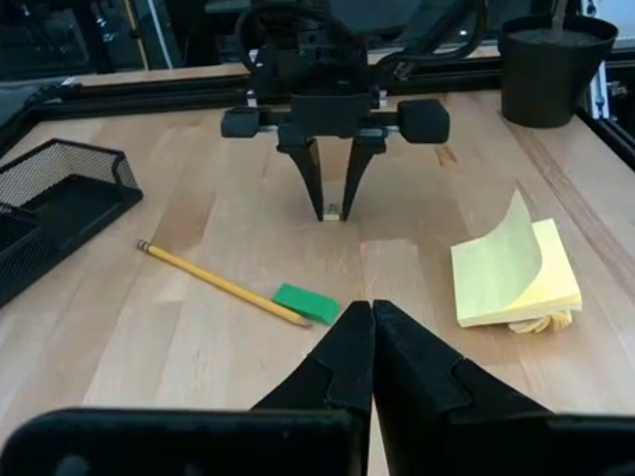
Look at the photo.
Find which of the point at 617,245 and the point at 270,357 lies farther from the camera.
The point at 617,245.

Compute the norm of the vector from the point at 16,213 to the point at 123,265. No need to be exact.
4 inches.

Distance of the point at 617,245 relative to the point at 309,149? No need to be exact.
10 inches.

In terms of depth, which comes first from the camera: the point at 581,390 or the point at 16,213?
The point at 581,390.

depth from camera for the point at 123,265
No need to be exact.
15 inches.

